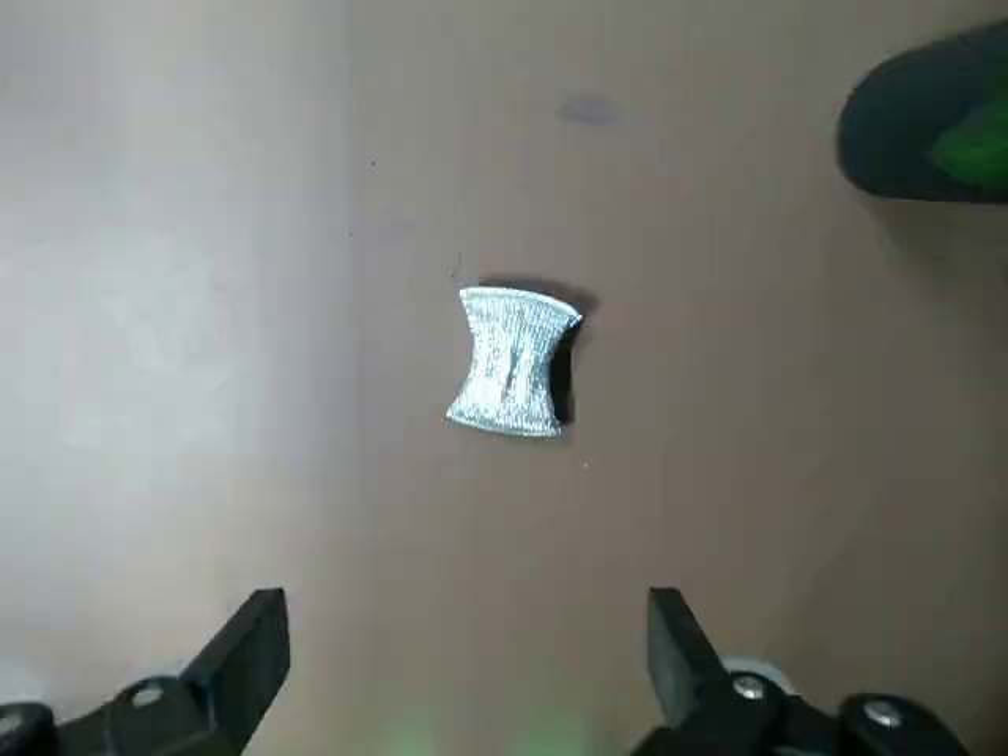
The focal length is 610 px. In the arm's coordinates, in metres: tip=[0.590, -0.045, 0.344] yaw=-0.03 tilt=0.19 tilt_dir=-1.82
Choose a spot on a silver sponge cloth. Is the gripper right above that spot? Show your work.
Silver sponge cloth: pixel (515, 323)
Going straight down, the gripper lands at: (514, 324)
Gap right in the picture: about 0.001 m
Gap up in the picture: about 0.000 m
Picture right, in the arm's axes = (cos(yaw), sin(yaw)) = (cos(-0.03), sin(-0.03)) = (1.000, -0.030)
Picture up, in the arm's axes = (-sin(yaw), cos(yaw)) = (0.030, 1.000)
Move = gap right * picture right + gap up * picture up = 0.001 * (1.000, -0.030) + 0.000 * (0.030, 1.000) = (0.001, 0.000) m
New position = tip + move = (0.590, -0.045) + (0.001, 0.000) = (0.591, -0.045) m
Distance to move = sqrt(0.001^2 + 0.000^2) = 0.001 m
Lined up (within 0.02 m)? 0.001 < 0.02, so yes
